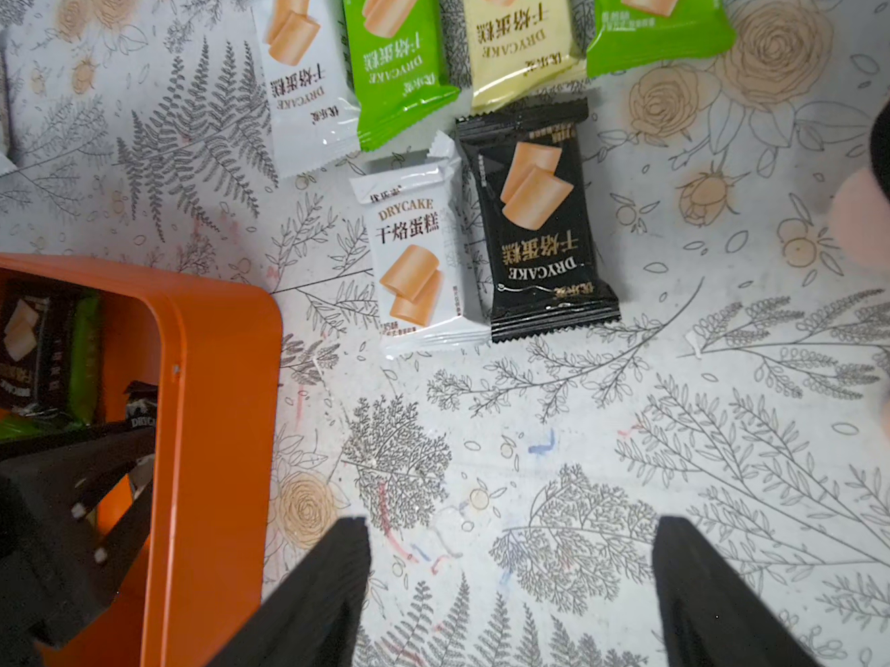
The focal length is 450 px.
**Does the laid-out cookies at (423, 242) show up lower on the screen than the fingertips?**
No.

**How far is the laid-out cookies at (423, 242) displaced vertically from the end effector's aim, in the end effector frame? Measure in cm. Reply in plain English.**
The laid-out cookies at (423, 242) is 1.5 centimetres up.

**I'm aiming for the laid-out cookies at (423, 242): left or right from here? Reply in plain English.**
Left, judging by the image.

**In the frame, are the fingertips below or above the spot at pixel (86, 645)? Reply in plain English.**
In the frame, the fingertips are above the spot at pixel (86, 645).

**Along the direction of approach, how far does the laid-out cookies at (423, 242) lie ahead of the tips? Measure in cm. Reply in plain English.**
Around 12.0 centimetres to go.

